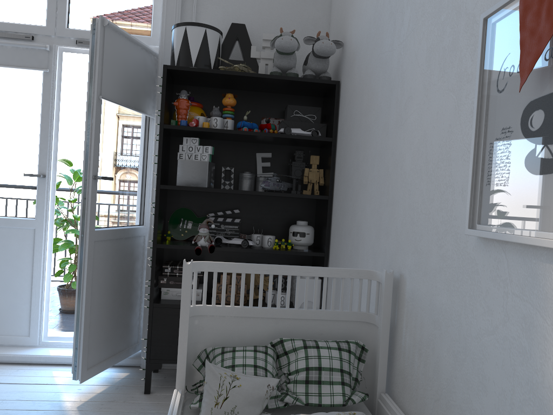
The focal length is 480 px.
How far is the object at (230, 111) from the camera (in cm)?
257.0
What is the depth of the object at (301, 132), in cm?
256.7
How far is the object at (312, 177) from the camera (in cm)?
264.7
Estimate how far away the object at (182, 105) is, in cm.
252.2
